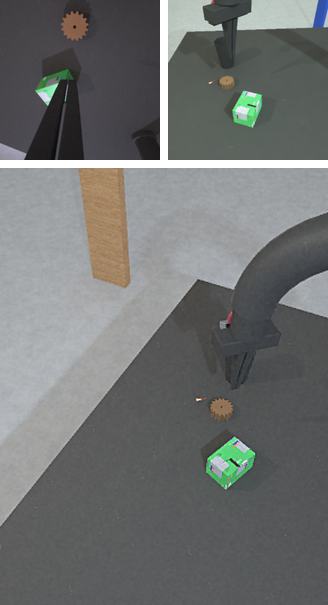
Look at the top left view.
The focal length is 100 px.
(1) What lateral correction lines the TCP up with the box seen at (51,84)?
Solution: Left by 1.9 inches.
(2) how far to the gear seen at (74,21) from the fingertips
Solution: ~4.8 inches.
(3) What depth would a depth sensor at the camera report for the box seen at (51,84)?
Solution: ~8.7 inches.
